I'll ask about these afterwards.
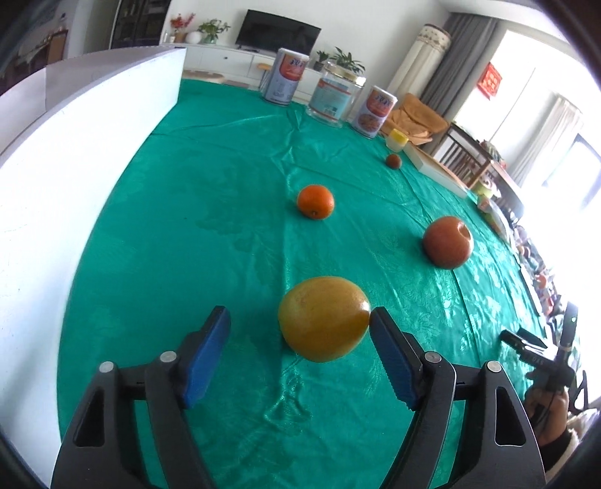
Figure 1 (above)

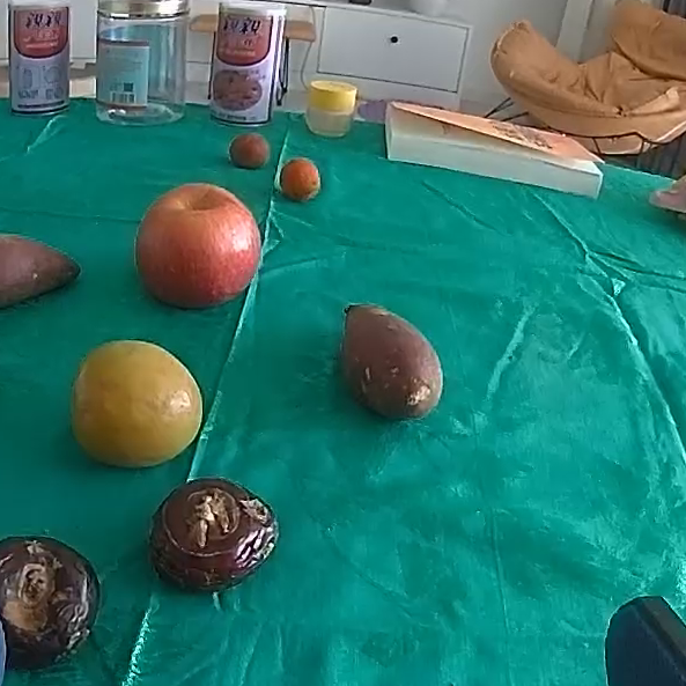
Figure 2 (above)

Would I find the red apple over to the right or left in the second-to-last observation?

right

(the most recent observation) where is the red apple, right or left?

left

